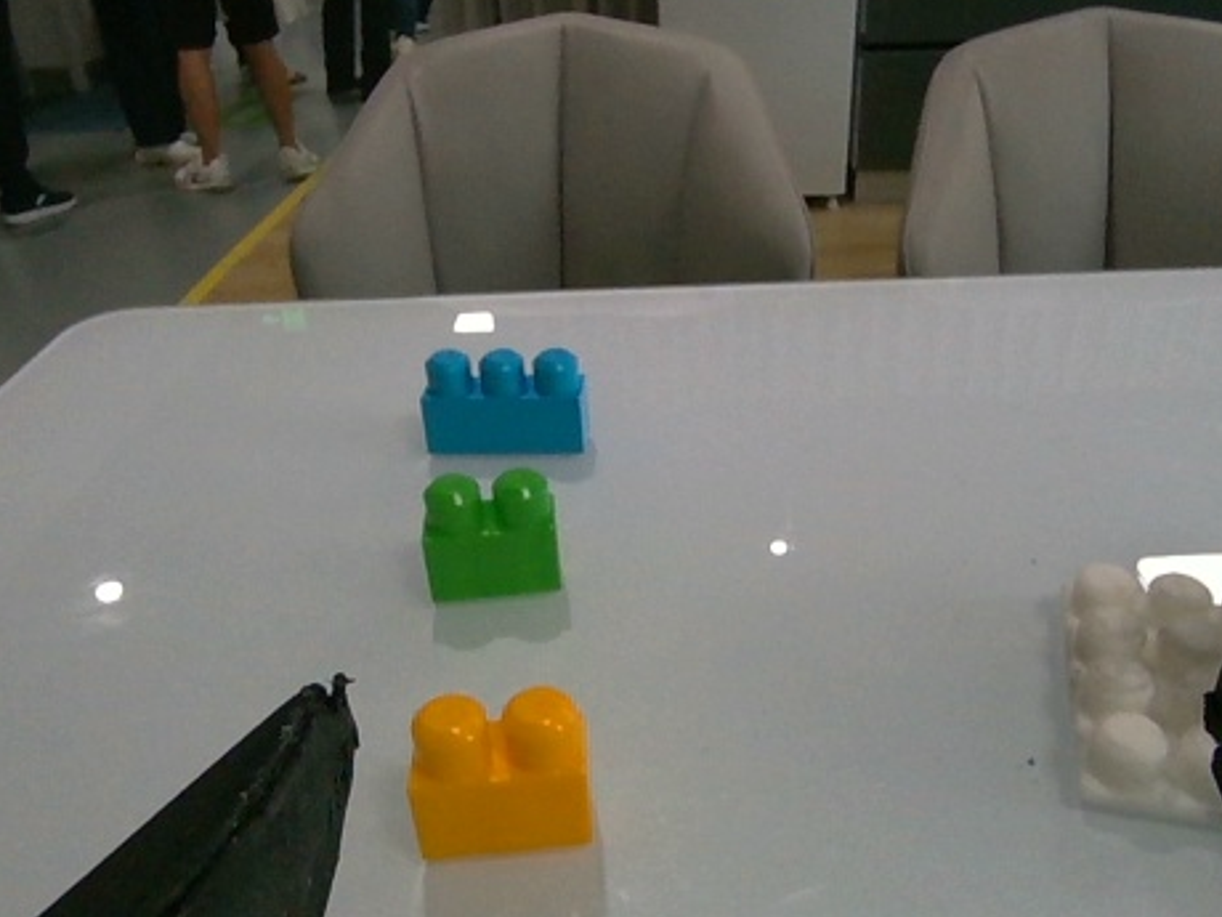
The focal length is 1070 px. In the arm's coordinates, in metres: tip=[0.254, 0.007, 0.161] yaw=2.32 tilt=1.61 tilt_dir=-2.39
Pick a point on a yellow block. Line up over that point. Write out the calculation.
Yellow block: at (498, 769)
Spot straight below the gripper: below the picture
Gap right in the picture ≈ -0.059 m
Gap up in the picture ≈ 0.195 m
Picture right, in the arm's axes = (cos(yaw), sin(yaw)) = (cos(2.32), sin(2.32)) = (-0.681, 0.732)
Picture up, in the arm's axes = (-sin(yaw), cos(yaw)) = (-0.732, -0.681)
Move = gap right × picture right + gap up × picture up = -0.059 × (-0.681, 0.732) + 0.195 × (-0.732, -0.681) = (-0.103, -0.176) m
Goal = tip + move = (0.254, 0.007) + (-0.103, -0.176) = (0.151, -0.169) m
Length of the move = √((-0.103)² + (-0.176)²) = 0.204 m
Lined up before moving (within 0.02 m)? 0.204 ≥ 0.02, so no
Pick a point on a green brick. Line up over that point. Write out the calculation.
Green brick: at (492, 538)
Spot straight below the gripper: below the picture
Gap right in the picture ≈ -0.081 m
Gap up in the picture ≈ 0.344 m
Picture right, in the arm's axes = (cos(yaw), sin(yaw)) = (cos(2.32), sin(2.32)) = (-0.681, 0.732)
Picture up, in the arm's axes = (-sin(yaw), cos(yaw)) = (-0.732, -0.681)
Move = gap right × picture right + gap up × picture up = -0.081 × (-0.681, 0.732) + 0.344 × (-0.732, -0.681) = (-0.197, -0.294) m
Goal = tip + move = (0.254, 0.007) + (-0.197, -0.294) = (0.057, -0.287) m
Length of the move = √((-0.197)² + (-0.294)²) = 0.354 m
Lined up before moving (within 0.02 m)? 0.354 ≥ 0.02, so no
